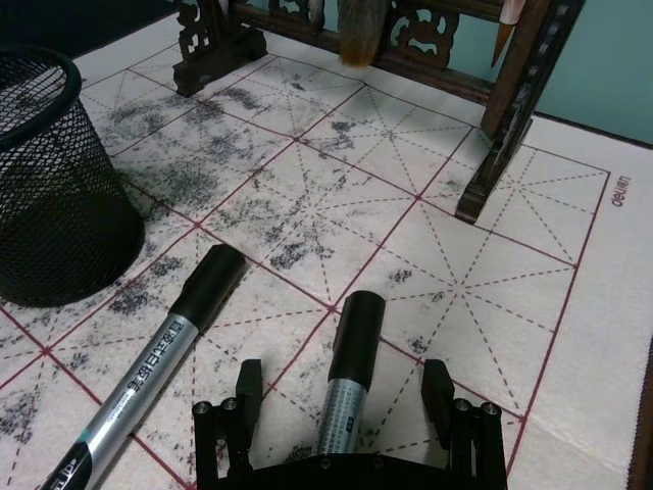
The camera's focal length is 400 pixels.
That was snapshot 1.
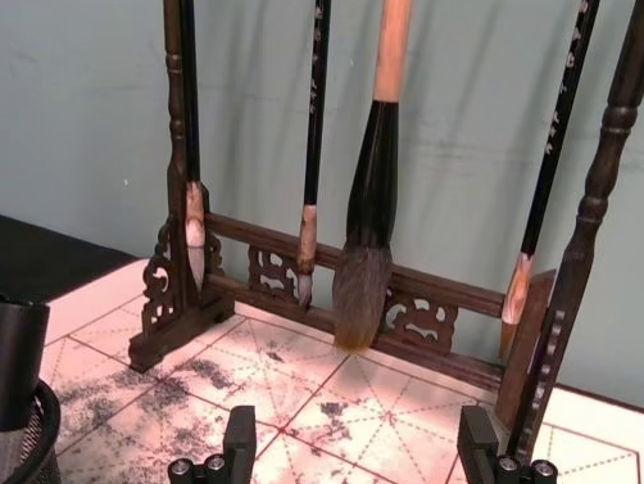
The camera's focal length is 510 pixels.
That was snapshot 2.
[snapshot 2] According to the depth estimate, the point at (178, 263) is 35.6 cm from the camera.
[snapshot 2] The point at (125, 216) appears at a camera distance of 52.4 cm.
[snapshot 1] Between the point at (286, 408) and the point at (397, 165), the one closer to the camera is the point at (286, 408).
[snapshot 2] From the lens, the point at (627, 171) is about 30.9 cm away.
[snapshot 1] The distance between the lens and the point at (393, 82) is 34.6 cm.
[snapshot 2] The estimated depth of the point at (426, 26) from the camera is 33.7 cm.
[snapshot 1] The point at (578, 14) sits 18.7 cm from the camera.
